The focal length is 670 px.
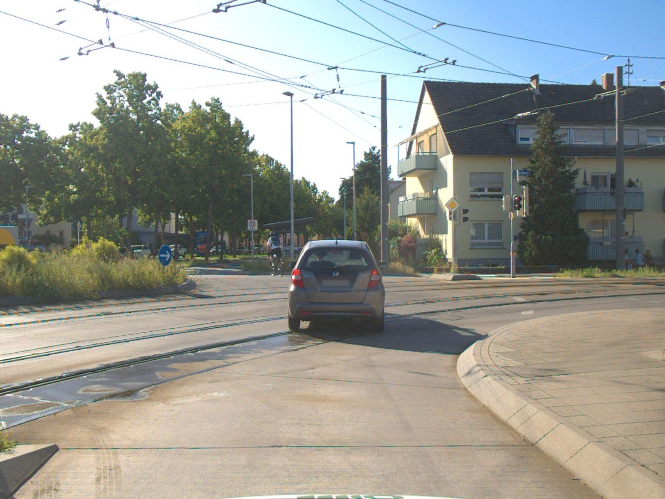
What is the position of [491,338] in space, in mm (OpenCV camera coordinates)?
(2306, 1229, 9845)

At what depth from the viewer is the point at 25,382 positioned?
7425 millimetres

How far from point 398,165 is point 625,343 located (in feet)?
129

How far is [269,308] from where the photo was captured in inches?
597

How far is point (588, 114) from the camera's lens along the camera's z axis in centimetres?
4448

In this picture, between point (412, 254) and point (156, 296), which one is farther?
point (412, 254)

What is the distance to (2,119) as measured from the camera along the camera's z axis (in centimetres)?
4878

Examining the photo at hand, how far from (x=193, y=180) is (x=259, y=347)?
4582cm

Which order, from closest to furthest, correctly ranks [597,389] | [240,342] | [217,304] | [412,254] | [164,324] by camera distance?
[597,389] < [240,342] < [164,324] < [217,304] < [412,254]

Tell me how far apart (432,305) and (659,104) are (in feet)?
123

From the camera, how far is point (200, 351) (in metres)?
9.48

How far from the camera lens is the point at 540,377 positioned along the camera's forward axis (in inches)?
277

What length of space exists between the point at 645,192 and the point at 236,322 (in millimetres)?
36317

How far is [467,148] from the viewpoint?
40034 mm

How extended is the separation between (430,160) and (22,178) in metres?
30.9

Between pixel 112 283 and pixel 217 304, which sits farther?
pixel 112 283

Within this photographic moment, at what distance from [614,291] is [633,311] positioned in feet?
23.1

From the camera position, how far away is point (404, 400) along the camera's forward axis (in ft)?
21.9

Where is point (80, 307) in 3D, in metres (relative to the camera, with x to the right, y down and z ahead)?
(-5.76, 1.26, 15.16)

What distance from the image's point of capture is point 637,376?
6.81 metres

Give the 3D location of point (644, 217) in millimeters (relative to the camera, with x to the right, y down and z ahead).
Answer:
(19261, -1901, 41937)

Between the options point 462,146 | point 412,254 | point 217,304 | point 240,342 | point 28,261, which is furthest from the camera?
point 412,254
